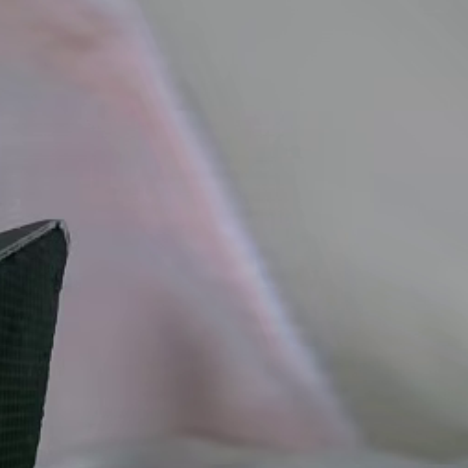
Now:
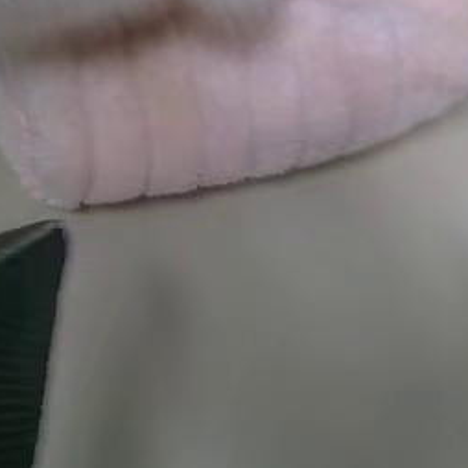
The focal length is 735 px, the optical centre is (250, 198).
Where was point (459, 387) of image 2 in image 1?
out of view
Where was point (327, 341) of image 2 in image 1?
out of view
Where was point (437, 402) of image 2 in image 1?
out of view
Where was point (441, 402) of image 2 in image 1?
out of view
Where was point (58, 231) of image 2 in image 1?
on the gripper
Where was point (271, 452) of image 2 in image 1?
out of view
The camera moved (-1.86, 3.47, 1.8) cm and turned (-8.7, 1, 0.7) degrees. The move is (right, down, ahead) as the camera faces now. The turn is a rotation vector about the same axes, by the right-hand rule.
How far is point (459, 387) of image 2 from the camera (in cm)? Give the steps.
In image 1: out of view, so can't triangulate
Depth by eye ≈ 14.3 cm
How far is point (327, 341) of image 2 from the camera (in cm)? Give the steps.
In image 1: out of view, so can't triangulate
Depth by eye ≈ 14.8 cm
